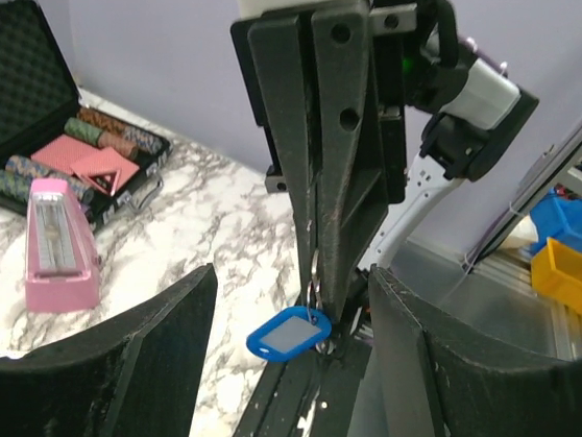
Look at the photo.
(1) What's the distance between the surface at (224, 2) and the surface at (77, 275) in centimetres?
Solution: Straight line: 55.8 centimeters.
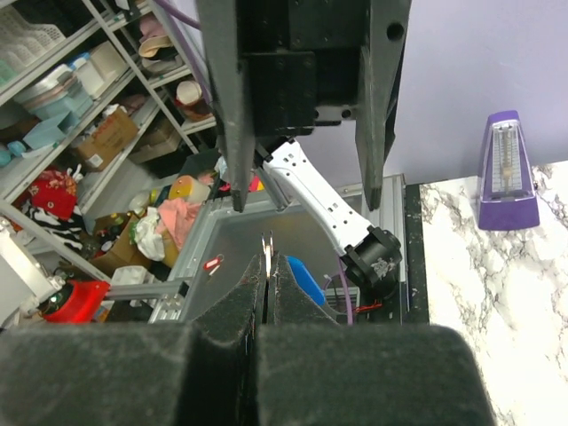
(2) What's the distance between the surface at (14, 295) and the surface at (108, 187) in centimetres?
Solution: Straight line: 185.3 centimeters.
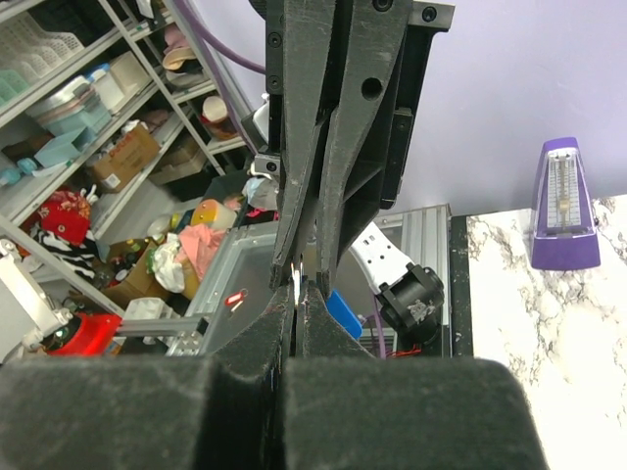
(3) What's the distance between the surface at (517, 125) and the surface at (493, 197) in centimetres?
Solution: Straight line: 16.1 centimeters.
